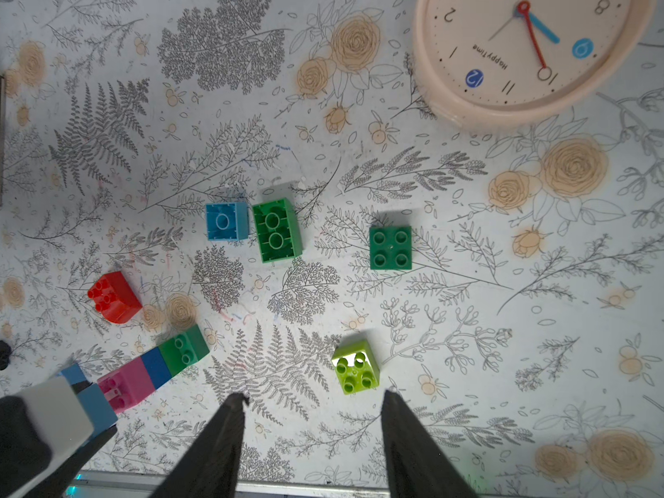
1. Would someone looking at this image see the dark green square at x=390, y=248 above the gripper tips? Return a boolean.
True.
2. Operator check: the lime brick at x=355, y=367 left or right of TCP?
The answer is right.
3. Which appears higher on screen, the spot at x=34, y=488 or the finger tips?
In the picture, the finger tips appear higher than the spot at x=34, y=488.
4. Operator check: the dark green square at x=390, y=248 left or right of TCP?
The answer is right.
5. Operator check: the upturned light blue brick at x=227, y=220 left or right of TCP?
The answer is left.
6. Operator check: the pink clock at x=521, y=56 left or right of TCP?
The answer is right.
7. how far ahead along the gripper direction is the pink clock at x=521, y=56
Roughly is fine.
Roughly 14 centimetres ahead of the tips.
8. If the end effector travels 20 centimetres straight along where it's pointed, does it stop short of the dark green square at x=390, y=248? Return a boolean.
false
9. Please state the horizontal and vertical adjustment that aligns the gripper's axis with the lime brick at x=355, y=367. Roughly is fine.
You'd move 3 centimetres right and 10 centimetres down.
